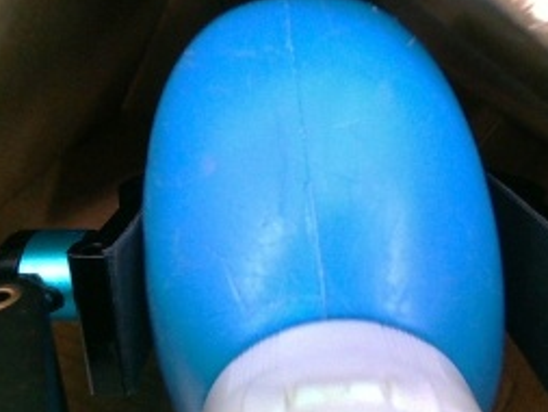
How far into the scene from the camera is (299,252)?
0.065m

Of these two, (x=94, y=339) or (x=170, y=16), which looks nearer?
(x=94, y=339)

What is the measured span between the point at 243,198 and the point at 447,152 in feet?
0.105

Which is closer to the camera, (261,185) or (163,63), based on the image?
(261,185)

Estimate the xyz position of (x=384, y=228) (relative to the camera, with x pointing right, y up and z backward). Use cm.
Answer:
(1.5, -0.3, -6.6)

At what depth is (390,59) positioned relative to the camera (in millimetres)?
75

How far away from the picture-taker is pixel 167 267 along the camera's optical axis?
0.071 meters

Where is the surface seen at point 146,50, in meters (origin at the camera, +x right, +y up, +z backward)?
(-0.055, 0.067, -0.202)

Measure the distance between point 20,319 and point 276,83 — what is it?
5.0cm

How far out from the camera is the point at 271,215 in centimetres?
6.7

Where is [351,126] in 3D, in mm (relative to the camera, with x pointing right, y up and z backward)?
(12, 12, -70)

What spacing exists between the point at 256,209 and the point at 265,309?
0.014 metres

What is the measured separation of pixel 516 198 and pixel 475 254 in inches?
1.11

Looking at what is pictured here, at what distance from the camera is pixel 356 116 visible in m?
0.070

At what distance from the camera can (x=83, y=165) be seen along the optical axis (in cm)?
17.0

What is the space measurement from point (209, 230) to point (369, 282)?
0.078ft

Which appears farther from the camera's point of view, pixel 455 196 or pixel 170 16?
pixel 170 16

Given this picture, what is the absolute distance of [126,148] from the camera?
0.647 feet

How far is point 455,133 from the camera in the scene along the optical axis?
0.074m

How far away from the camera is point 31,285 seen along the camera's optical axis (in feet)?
0.235
